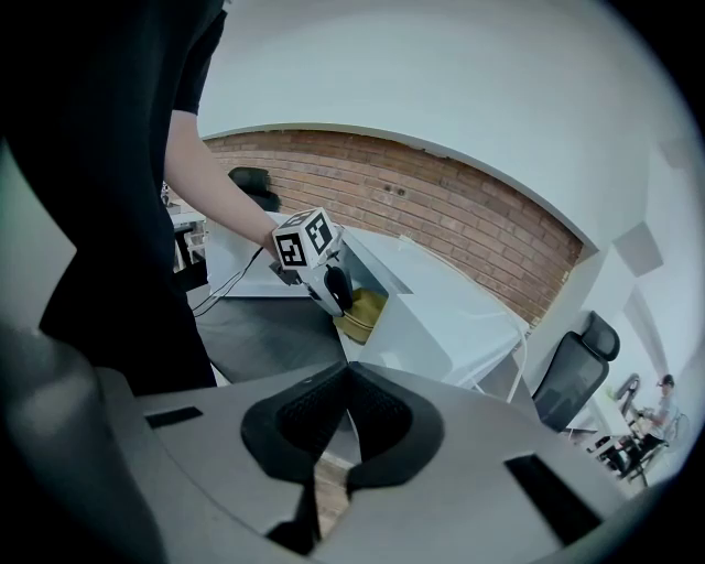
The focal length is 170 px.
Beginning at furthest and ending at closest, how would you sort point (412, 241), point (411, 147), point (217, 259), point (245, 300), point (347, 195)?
point (347, 195)
point (411, 147)
point (412, 241)
point (245, 300)
point (217, 259)

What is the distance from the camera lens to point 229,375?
0.256 meters

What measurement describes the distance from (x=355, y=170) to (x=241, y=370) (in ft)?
3.127

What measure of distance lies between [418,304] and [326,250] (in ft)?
0.580

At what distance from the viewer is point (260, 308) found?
434 mm

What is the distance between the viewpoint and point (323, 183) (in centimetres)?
87.3

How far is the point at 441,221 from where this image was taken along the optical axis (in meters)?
0.734

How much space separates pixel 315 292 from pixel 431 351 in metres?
0.213

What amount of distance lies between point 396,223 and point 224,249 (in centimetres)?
74.5

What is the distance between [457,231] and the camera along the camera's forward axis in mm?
718

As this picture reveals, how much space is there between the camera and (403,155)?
2.250ft

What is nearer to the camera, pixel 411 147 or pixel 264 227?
pixel 264 227

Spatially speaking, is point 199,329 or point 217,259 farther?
point 217,259

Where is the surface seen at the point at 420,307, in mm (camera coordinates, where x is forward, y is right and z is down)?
(171, 73, 30)

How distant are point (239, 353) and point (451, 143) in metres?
0.974

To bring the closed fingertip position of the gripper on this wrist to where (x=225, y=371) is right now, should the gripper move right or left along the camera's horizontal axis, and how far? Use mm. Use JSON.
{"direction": "left", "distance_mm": 246}

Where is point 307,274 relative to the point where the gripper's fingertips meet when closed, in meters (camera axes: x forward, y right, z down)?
(0.163, -0.067, -0.062)

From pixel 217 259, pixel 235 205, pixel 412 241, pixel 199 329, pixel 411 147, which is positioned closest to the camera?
pixel 235 205

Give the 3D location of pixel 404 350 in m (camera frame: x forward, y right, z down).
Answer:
(0.159, 0.053, 0.073)

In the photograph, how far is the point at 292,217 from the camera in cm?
25.9

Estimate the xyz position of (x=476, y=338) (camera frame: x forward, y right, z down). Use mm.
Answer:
(146, 129, 62)

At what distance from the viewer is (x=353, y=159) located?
772 millimetres

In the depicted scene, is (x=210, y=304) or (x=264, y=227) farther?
(x=210, y=304)

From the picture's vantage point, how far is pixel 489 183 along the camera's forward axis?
58.4cm

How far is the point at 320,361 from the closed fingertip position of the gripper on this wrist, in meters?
0.289

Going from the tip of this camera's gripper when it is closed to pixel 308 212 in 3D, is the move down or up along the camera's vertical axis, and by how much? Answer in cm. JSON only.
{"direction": "up", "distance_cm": 16.1}

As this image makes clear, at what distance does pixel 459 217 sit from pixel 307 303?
0.777 m
